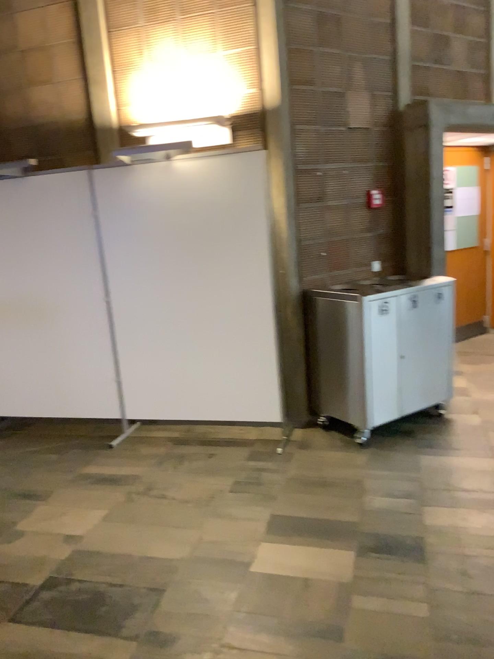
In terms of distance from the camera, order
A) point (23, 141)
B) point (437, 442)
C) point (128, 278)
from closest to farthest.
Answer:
point (437, 442) < point (128, 278) < point (23, 141)

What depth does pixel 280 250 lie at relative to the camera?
12.2 ft

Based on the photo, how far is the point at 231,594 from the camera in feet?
7.42

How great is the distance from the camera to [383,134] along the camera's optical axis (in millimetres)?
4141

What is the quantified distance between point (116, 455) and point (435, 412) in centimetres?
232

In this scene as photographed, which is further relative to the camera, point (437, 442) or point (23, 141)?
point (23, 141)

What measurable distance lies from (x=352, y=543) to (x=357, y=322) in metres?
1.34

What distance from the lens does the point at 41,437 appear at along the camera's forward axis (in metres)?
4.13

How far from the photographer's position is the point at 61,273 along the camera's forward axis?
3.96 metres

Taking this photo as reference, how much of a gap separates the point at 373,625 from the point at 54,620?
1263mm

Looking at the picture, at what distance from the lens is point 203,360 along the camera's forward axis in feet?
12.5

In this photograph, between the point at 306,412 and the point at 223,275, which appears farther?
the point at 306,412

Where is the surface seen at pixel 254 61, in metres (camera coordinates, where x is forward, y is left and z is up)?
(3.54, -0.04, 1.73)

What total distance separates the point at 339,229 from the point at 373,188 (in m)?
0.46

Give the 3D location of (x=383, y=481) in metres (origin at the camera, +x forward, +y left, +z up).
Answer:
(3.11, -0.77, -0.88)

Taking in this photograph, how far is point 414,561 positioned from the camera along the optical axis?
240 centimetres

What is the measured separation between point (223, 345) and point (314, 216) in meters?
1.11

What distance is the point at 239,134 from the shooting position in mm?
3625

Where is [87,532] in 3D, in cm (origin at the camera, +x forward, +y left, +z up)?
(281, 83, -106)

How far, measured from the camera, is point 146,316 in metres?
3.85

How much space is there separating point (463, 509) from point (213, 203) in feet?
7.60

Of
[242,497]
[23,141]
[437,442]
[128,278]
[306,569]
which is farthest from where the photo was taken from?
[23,141]
